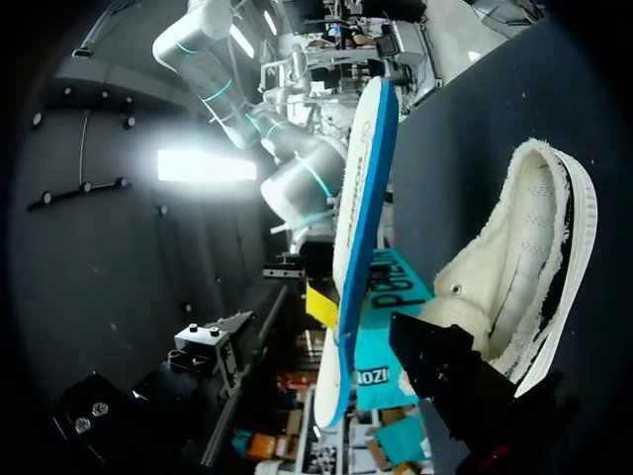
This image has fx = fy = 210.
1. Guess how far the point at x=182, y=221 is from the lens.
2.502 m
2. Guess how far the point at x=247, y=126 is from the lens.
0.513 m
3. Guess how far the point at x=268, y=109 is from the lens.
0.518 m
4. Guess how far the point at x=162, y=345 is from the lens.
1.881 m
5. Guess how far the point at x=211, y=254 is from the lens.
3.200 m
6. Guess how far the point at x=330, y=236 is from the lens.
0.287 m
